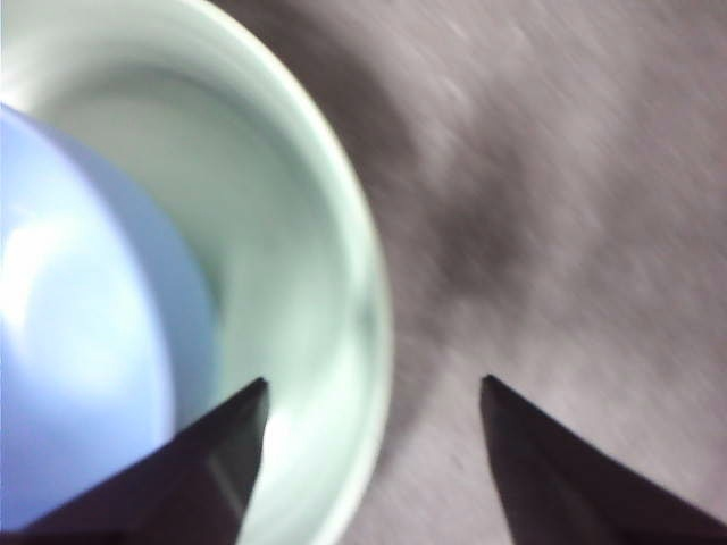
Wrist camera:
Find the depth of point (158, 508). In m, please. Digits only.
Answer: 0.073
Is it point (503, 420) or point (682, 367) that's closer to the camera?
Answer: point (503, 420)
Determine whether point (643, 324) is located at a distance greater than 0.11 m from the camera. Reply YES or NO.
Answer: YES
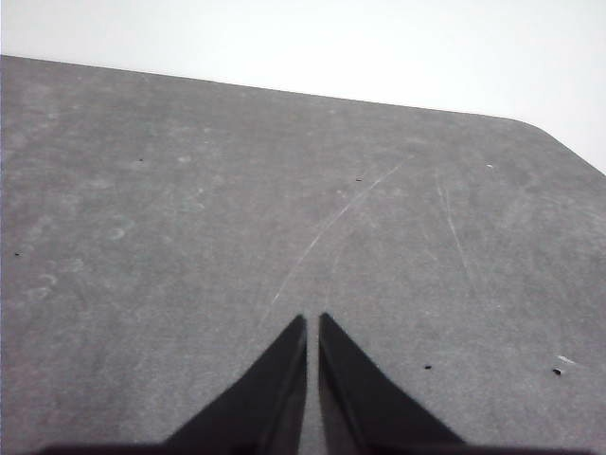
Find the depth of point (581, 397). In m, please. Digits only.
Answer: 0.268
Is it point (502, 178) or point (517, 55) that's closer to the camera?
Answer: point (502, 178)
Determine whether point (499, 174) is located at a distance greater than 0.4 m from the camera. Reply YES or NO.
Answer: YES
